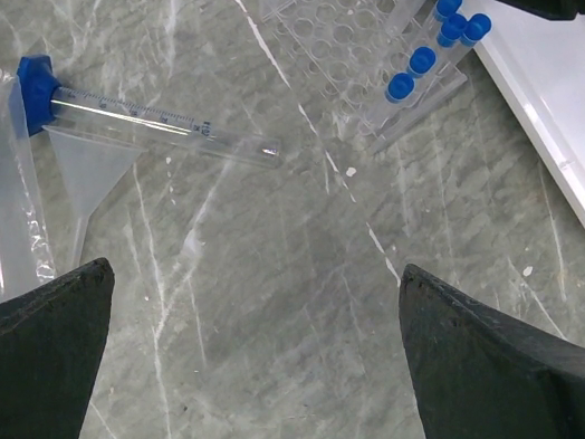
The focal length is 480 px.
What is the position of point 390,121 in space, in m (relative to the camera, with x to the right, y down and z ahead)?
(0.070, -0.071, 0.351)

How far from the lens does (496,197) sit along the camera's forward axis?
34.9cm

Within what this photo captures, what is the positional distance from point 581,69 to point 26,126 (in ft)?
1.17

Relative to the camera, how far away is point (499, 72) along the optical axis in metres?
0.31

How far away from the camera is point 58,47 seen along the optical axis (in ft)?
1.10

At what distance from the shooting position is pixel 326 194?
1.112ft

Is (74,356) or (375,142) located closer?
(74,356)

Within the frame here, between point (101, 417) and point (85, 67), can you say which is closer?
point (101, 417)

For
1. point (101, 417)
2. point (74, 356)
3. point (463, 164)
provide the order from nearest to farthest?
point (74, 356), point (101, 417), point (463, 164)

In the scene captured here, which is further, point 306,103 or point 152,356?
point 306,103

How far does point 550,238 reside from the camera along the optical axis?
0.35 meters

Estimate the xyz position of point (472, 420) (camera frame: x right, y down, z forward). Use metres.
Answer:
(0.035, 0.039, 0.095)

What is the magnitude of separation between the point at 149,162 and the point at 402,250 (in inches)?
7.33

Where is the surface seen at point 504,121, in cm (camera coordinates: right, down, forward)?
(15.6, -7.3, 35.8)

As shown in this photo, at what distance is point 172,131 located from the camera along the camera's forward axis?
0.34m

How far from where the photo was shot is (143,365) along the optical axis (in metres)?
0.31

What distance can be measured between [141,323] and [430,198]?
21.7cm

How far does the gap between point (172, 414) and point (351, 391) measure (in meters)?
0.12

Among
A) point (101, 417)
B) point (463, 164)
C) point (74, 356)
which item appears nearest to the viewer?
point (74, 356)

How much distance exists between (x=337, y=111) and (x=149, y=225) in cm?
15.5

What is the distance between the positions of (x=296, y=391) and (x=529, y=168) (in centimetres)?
23.0

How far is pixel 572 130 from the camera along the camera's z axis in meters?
0.32

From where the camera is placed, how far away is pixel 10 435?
0.09 meters
